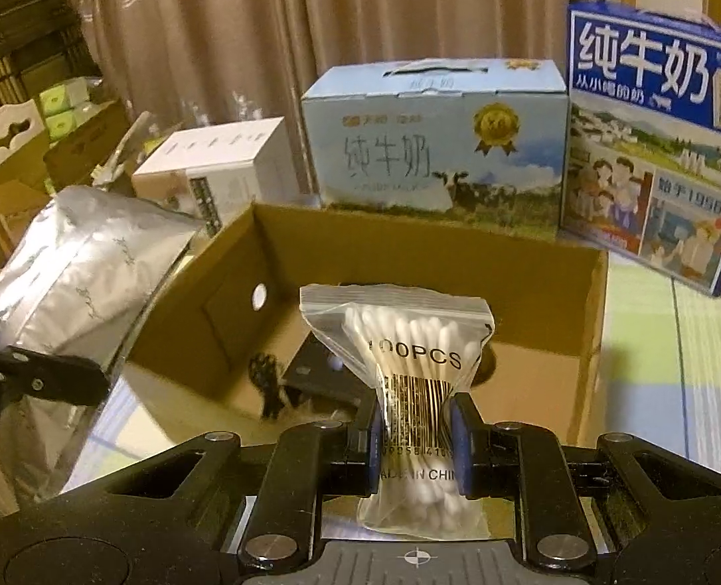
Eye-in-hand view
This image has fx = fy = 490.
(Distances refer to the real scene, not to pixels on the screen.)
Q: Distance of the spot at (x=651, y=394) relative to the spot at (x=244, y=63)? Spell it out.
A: One hundred fifty-two centimetres.
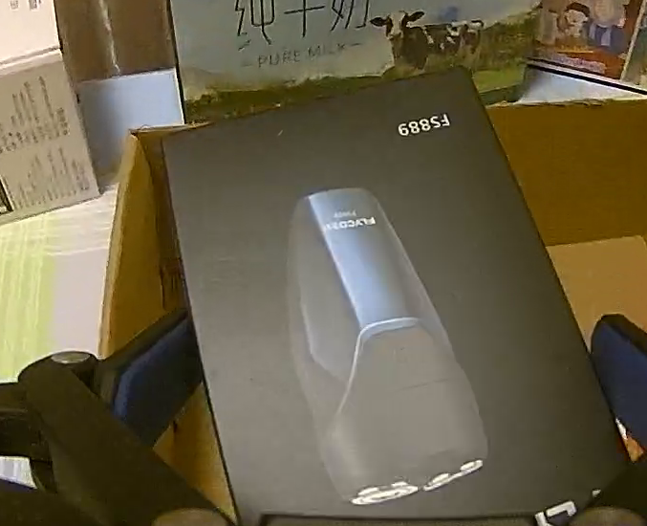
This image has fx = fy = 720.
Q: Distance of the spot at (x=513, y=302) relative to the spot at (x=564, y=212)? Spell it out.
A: Thirty-two centimetres.
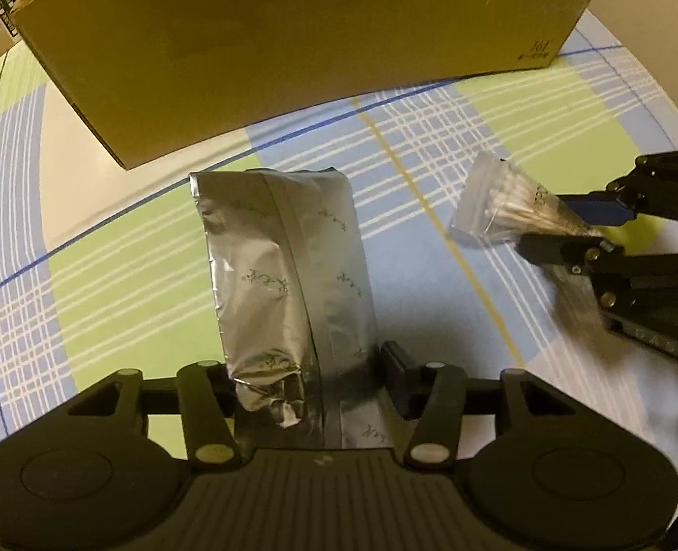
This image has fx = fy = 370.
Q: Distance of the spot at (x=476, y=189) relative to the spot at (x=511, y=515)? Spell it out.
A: Sixteen centimetres.
